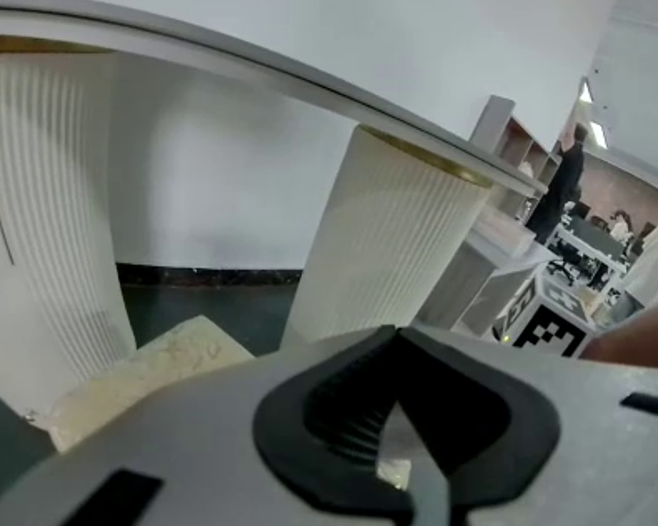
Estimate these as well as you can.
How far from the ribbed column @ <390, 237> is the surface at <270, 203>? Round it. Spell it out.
fifty-three centimetres
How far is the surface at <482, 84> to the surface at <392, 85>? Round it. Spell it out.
forty-five centimetres
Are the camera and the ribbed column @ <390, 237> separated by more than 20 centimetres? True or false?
true
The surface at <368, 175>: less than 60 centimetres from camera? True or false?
true
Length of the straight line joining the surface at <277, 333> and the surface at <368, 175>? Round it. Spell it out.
sixty-nine centimetres
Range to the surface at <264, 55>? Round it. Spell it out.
fourteen centimetres
